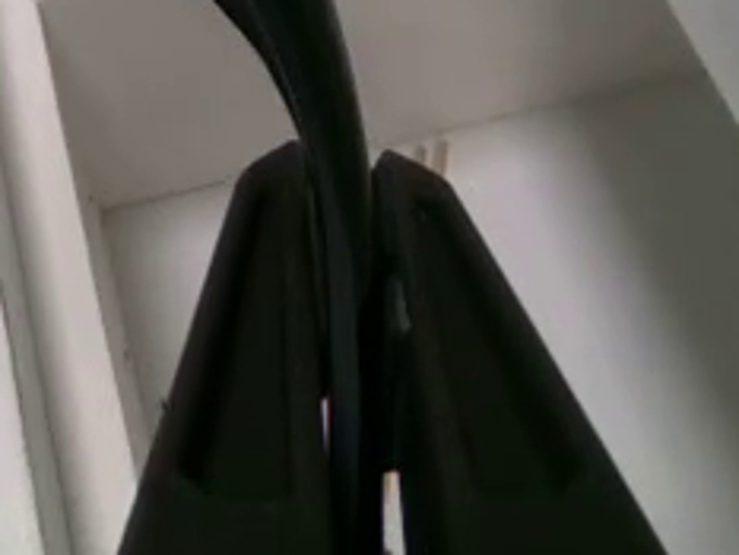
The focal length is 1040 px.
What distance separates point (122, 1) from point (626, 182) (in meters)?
0.210

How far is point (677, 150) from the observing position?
1.375ft

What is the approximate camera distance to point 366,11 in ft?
1.155

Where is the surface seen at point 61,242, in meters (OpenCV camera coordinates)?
(-0.082, -0.009, 0.267)

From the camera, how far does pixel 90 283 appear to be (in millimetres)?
266

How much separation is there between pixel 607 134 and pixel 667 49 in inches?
1.67

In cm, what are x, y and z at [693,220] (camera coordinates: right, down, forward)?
(12.2, -2.2, 40.7)

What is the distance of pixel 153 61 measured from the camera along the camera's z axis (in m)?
0.340

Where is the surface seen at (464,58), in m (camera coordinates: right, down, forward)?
(0.035, -0.083, 0.391)

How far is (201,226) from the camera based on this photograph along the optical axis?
0.422 metres

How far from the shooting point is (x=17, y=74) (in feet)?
0.939

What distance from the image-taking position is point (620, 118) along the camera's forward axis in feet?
1.399

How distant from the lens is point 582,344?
389 millimetres

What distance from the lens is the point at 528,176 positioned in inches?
16.43
